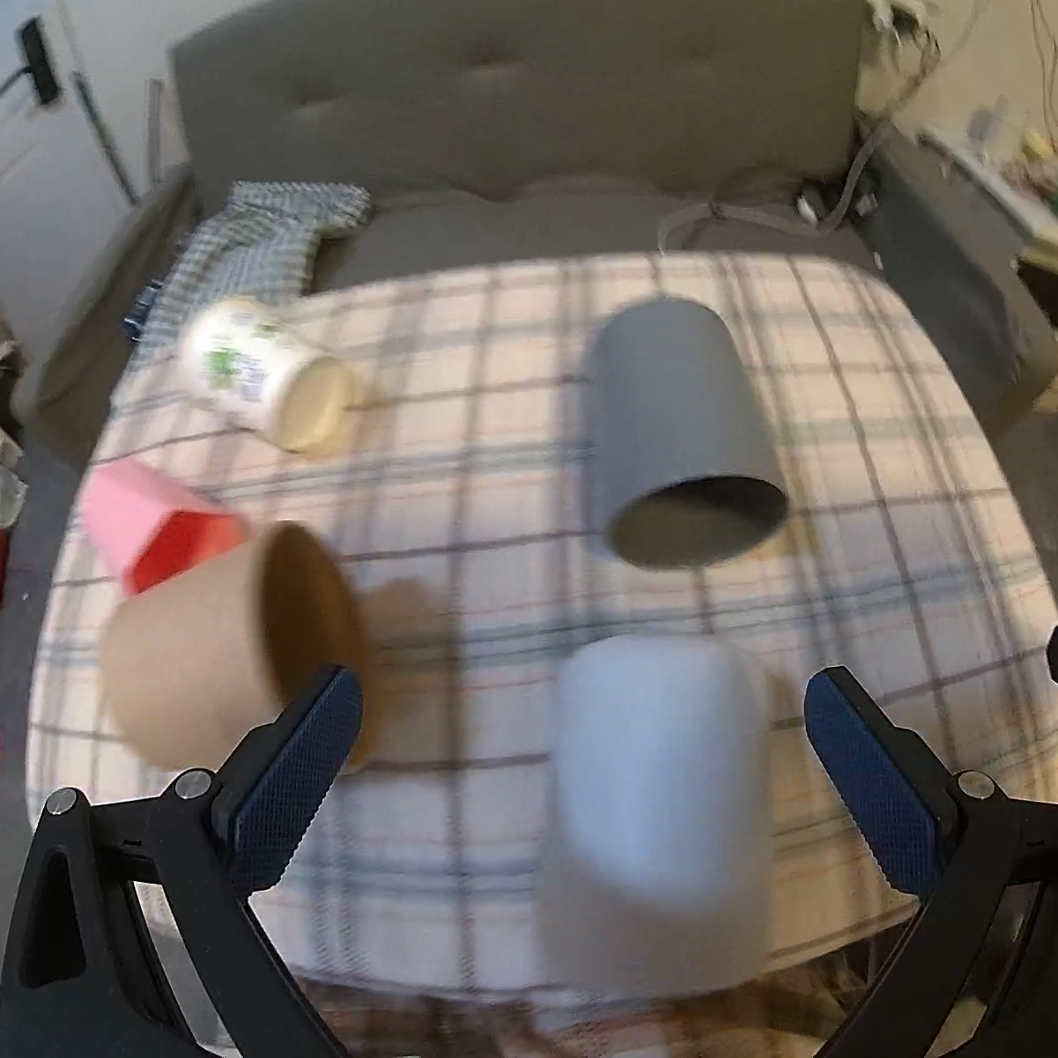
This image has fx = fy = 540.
Would you mind estimating how wide the grey cup at <687, 475> is? 66mm
Work out whether the white cup at <241, 364> or the grey cup at <687, 475> is the more distant one. the white cup
What distance is the brown paper cup at <207, 654> from the camera at? 127mm
